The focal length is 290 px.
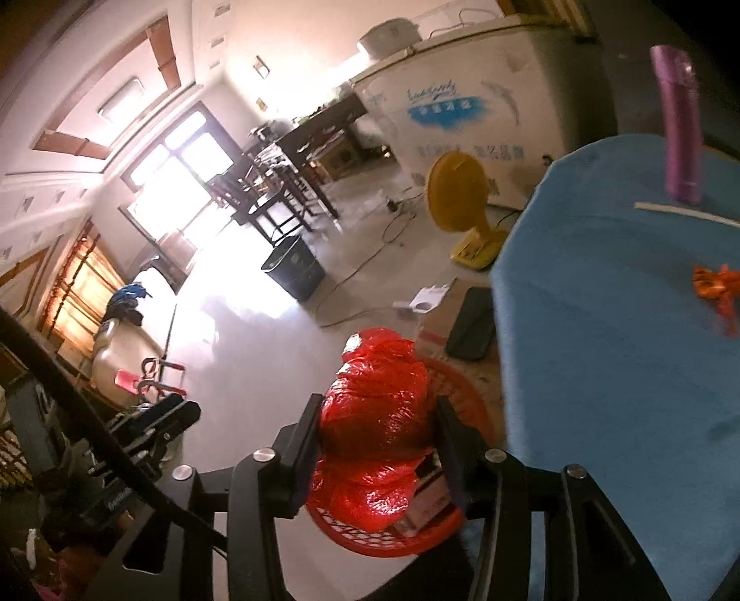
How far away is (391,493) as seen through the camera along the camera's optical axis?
0.327ft

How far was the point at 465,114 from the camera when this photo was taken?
860 millimetres

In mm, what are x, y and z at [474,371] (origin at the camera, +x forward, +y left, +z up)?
(420, -155, -71)

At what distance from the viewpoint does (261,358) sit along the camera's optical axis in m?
1.532

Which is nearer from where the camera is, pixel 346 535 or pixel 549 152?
pixel 346 535

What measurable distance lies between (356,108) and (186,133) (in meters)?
3.879

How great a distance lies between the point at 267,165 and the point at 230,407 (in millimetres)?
2217

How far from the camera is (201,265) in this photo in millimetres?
3793

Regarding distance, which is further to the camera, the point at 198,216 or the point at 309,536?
the point at 198,216

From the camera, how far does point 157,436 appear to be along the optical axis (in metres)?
0.144

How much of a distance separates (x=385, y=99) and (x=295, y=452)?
153.2 cm

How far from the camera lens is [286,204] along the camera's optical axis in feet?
6.868

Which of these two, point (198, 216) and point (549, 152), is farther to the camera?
point (198, 216)

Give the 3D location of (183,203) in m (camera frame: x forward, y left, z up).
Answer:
(3.682, 3.265, 2.088)

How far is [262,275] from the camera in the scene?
7.185ft

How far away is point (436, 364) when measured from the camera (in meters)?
0.314

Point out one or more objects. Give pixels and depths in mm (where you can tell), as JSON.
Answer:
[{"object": "crumpled red plastic bag", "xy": [370, 463], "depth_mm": 95}, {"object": "red mesh basket", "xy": [379, 541]}]

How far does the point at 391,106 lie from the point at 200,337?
2.319 metres
